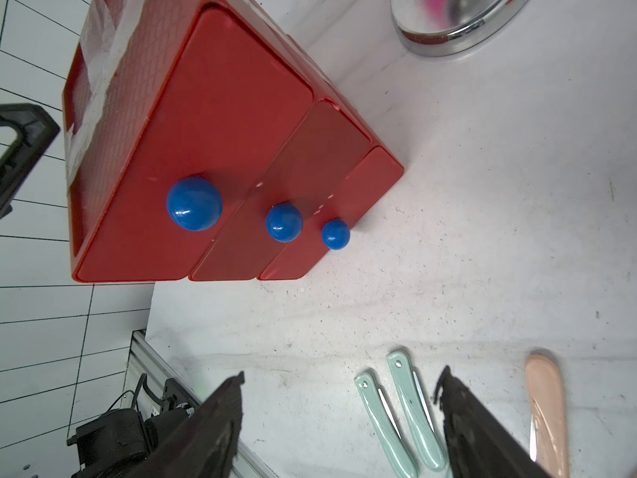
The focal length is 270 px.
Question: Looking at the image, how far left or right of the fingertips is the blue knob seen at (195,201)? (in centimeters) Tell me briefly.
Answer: 8.8 centimeters to the left to line up with the blue knob seen at (195,201).

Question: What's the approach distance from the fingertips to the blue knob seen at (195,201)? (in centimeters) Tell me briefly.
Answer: 8.6 centimeters ahead.

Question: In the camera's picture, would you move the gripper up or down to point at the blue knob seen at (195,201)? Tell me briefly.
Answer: Up from the camera's view.

